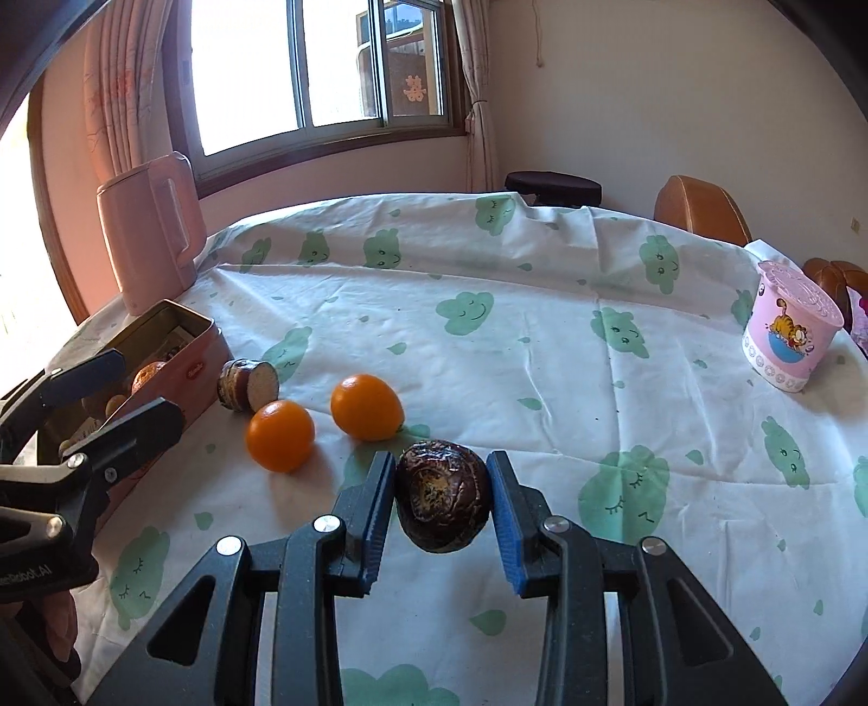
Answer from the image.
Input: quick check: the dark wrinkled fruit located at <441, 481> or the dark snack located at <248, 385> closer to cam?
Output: The dark wrinkled fruit.
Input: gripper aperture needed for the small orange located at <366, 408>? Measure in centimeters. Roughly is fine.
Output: 4 centimeters.
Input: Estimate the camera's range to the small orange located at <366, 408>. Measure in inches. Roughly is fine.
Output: 6 inches.
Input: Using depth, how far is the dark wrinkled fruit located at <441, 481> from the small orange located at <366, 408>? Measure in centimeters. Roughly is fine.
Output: 7 centimeters.
